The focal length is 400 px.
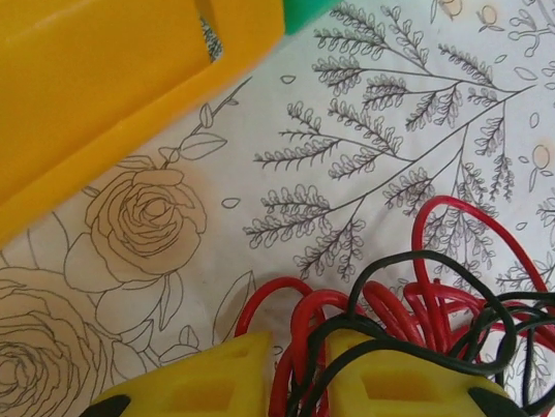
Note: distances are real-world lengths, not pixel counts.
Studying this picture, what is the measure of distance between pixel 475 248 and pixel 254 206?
78mm

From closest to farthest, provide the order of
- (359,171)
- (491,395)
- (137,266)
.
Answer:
1. (491,395)
2. (137,266)
3. (359,171)

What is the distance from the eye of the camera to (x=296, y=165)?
0.362 ft

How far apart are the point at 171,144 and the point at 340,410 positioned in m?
0.069

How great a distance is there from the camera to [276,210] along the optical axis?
0.354 ft

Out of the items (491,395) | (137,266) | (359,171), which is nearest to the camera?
(491,395)

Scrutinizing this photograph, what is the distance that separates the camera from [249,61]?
0.074m

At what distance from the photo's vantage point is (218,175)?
0.103m

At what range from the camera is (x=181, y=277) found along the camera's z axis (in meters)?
0.099

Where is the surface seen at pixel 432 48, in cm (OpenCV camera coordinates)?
(5.1, -5.2, 12.8)

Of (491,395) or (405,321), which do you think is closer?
(491,395)

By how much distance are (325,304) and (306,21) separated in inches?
2.59

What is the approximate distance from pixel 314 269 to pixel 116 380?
2.17 inches

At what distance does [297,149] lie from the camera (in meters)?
0.111

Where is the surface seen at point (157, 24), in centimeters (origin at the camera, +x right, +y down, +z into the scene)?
(-1.8, -2.7, 6.0)

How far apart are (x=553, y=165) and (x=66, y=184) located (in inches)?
6.34

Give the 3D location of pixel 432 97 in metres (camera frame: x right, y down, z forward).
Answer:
(0.050, -0.036, 0.128)

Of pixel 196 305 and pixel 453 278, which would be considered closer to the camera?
pixel 196 305

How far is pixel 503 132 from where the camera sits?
0.138 m

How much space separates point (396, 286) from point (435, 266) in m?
0.016

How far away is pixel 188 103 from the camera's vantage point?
7.1cm

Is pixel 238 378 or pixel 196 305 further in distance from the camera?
pixel 196 305

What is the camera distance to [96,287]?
0.092 metres
